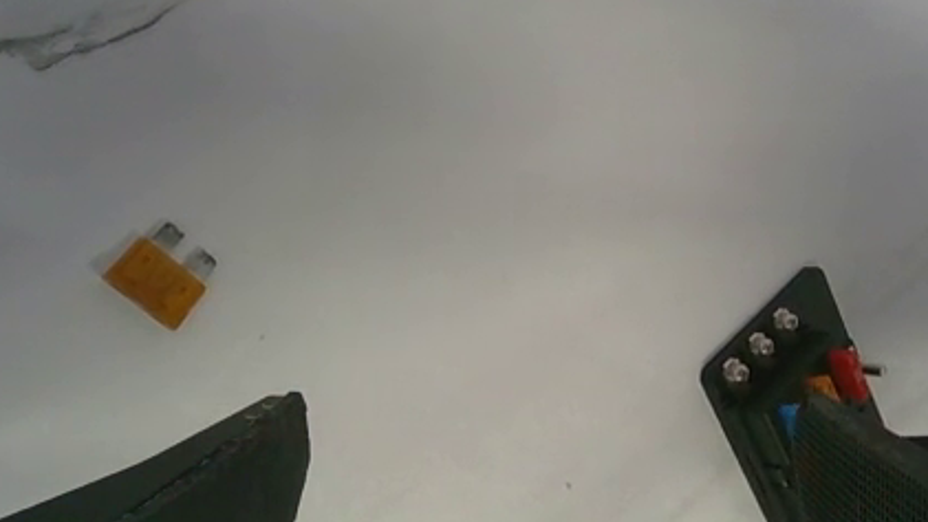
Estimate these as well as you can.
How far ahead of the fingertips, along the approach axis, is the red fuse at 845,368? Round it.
Roughly 3 in.
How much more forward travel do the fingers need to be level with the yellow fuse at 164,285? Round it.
Roughly 2 in.
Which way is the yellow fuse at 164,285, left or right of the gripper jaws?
Left.
